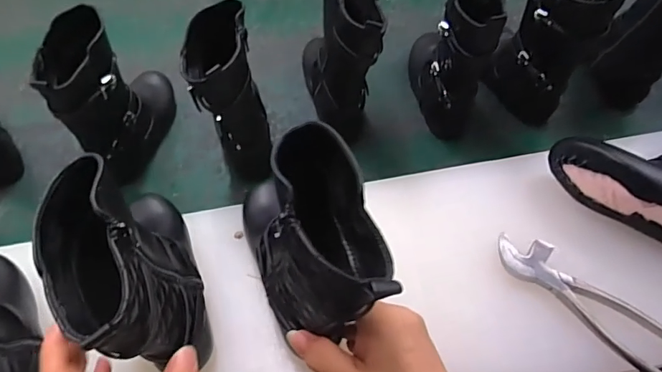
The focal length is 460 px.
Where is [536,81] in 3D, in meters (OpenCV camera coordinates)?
(0.257, -0.132, 0.600)

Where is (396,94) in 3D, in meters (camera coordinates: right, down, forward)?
(0.095, -0.134, 0.683)

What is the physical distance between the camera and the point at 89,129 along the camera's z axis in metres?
0.50

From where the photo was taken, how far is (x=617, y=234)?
496 millimetres

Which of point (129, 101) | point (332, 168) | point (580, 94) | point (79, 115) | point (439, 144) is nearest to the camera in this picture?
point (332, 168)

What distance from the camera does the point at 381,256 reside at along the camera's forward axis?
0.865ft

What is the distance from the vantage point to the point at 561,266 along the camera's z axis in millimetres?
535

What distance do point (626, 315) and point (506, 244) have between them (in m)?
0.12

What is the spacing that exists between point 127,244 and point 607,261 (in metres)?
0.49

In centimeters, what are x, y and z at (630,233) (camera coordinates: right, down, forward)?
(30.3, 4.8, 48.7)

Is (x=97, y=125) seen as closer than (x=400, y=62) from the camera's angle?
Yes

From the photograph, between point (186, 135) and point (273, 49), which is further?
point (273, 49)

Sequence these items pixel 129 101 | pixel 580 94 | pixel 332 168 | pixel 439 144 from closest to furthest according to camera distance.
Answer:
pixel 332 168 < pixel 129 101 < pixel 439 144 < pixel 580 94

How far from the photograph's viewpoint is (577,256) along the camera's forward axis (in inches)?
20.90

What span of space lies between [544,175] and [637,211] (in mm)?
97

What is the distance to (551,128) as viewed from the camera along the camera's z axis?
2.128 feet

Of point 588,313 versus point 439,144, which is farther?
point 439,144

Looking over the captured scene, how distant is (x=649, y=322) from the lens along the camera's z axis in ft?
1.39

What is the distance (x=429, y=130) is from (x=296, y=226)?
0.43m

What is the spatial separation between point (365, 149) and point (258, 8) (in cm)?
37.1

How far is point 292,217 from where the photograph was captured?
10.29 inches

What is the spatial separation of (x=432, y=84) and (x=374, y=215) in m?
0.19

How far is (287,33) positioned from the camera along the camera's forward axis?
772mm
